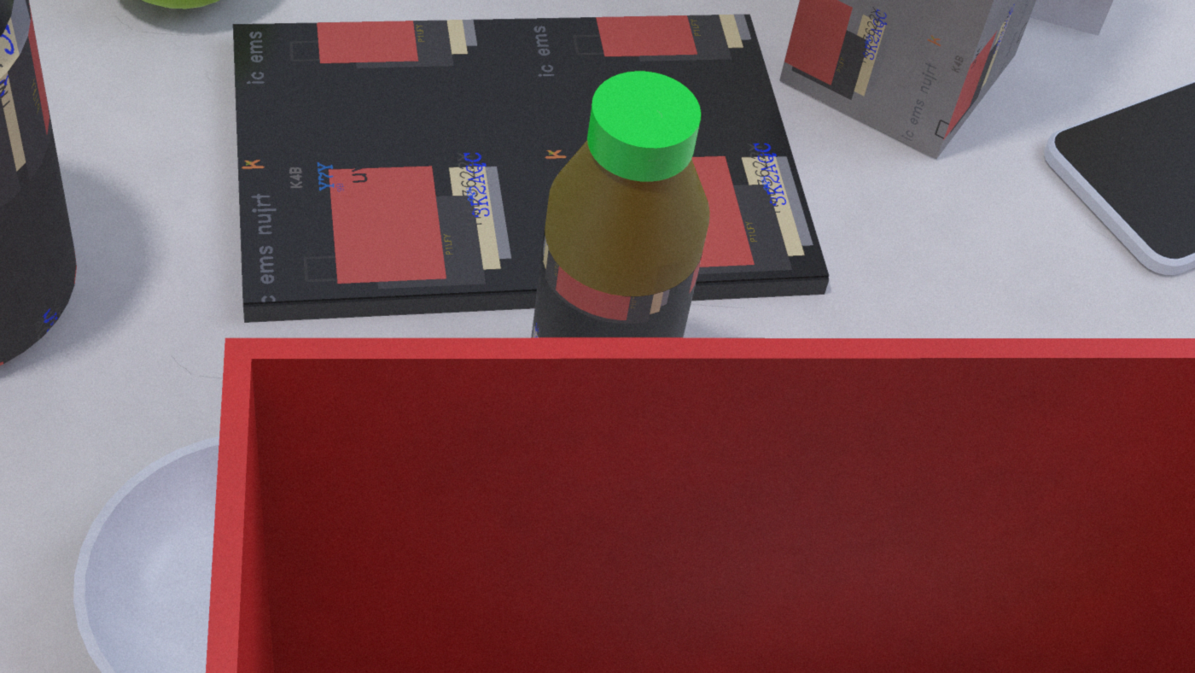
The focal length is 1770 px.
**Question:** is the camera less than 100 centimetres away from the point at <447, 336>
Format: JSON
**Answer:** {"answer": true}

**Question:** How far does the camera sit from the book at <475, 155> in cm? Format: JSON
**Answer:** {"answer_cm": 63.3}

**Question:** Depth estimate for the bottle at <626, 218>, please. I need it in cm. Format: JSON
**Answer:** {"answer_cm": 49.4}

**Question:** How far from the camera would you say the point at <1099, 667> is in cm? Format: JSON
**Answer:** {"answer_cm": 42.0}

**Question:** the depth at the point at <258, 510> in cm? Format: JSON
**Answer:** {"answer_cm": 32.4}

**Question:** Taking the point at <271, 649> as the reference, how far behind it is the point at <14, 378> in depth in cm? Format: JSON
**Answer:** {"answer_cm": 18.4}

